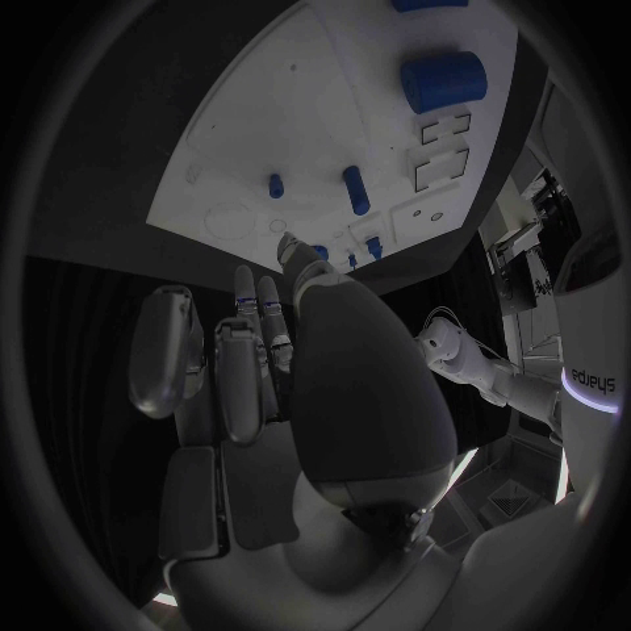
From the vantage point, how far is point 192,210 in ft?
0.477

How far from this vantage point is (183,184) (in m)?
0.117

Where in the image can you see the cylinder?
(444, 82)

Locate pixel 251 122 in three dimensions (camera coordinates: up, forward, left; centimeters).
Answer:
(10.2, 8.7, 3.9)

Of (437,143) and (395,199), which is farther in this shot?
(395,199)

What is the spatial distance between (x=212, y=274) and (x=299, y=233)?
0.167m

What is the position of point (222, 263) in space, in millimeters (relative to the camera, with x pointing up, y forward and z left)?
(66, 259, 142)

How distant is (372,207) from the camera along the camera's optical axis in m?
0.208

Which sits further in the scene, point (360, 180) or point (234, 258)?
point (234, 258)

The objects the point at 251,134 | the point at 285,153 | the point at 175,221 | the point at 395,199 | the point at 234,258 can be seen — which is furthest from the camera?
the point at 234,258

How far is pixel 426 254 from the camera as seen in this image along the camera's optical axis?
1.311 ft

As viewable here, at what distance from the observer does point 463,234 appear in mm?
327

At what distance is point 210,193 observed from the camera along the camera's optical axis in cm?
13.3

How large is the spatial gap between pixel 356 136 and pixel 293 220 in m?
0.107

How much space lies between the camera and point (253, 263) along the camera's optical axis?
0.280 meters

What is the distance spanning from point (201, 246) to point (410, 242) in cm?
36.8

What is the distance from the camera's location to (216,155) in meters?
0.099

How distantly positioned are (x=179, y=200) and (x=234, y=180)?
62 millimetres
